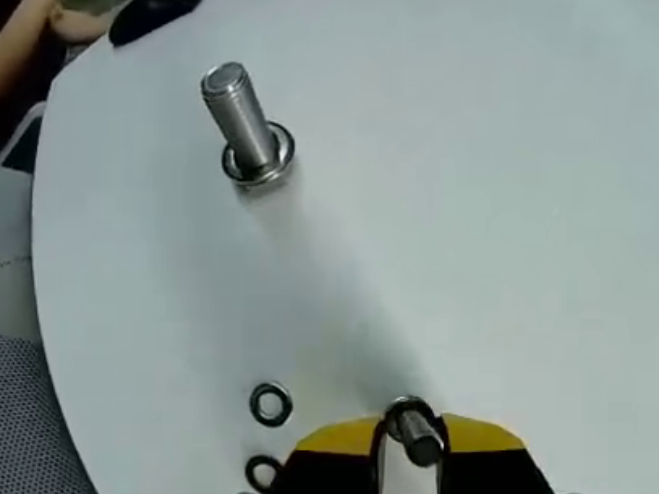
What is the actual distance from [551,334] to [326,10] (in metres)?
0.27

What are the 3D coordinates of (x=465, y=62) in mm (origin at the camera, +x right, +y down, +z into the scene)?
(82, -123, 186)

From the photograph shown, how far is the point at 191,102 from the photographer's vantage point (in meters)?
0.20

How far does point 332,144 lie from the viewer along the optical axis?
0.568ft

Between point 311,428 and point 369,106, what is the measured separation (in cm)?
16.5

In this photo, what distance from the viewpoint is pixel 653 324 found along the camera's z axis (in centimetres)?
11.3

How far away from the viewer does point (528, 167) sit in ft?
0.50

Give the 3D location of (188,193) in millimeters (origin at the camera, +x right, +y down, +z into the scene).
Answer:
(-79, -30, 177)

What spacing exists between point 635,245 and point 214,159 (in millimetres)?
240

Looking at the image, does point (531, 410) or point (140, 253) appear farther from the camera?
point (140, 253)

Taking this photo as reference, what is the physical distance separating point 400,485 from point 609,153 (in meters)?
0.22

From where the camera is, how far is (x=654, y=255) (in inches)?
4.93

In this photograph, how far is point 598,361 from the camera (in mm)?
115

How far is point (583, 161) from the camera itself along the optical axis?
0.15 metres

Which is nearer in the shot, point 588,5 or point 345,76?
point 345,76

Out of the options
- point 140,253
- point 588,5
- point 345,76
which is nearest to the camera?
point 140,253

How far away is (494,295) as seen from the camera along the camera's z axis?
0.14 meters

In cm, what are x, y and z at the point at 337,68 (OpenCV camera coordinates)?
(0.1, -11.2, 19.5)

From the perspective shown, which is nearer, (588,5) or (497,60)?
(497,60)

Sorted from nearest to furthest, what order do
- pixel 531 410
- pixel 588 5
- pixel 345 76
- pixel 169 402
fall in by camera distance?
pixel 531 410, pixel 169 402, pixel 345 76, pixel 588 5

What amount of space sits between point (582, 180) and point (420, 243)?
4.05 inches

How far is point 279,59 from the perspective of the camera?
20.7 centimetres

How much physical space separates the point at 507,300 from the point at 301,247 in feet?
0.31
